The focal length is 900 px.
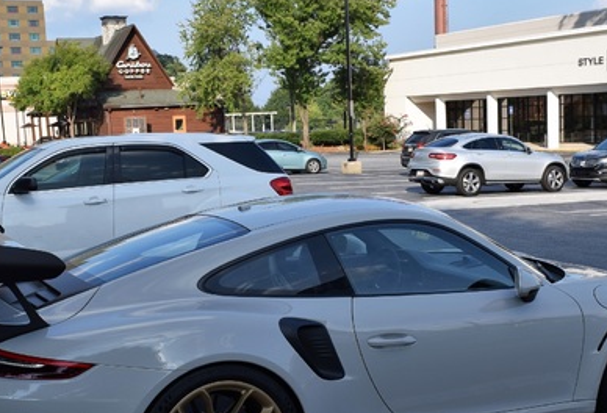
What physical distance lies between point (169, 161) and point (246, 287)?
522 cm

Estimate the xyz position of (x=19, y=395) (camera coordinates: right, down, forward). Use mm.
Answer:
(-1169, 776, 3715)

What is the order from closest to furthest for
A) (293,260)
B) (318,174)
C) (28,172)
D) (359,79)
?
(293,260) → (28,172) → (318,174) → (359,79)

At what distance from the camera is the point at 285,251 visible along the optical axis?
436cm

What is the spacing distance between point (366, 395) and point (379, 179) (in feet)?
91.7

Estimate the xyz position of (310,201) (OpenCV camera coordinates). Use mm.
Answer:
(39, -30, 4997)

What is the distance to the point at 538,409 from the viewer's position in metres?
4.65

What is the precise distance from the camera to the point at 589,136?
51640 millimetres

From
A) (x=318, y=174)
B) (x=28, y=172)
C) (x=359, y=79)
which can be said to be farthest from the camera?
(x=359, y=79)

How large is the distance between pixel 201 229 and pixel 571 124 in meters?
51.1

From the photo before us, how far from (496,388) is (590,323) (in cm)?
68

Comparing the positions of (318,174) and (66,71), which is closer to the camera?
(318,174)

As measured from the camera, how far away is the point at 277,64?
60028 millimetres

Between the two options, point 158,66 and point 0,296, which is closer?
point 0,296

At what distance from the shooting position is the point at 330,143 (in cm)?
6283

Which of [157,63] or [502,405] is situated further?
[157,63]

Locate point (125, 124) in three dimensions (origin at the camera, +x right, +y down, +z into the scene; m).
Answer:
(-12.82, -5.93, 65.47)

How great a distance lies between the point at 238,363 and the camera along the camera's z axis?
13.0 ft

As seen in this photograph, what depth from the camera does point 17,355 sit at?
3777 millimetres

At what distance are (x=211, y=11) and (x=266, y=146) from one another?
31214 mm

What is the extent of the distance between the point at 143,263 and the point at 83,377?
0.74 metres

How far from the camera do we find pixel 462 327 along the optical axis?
4429 mm

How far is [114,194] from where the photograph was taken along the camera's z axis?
8.98 m
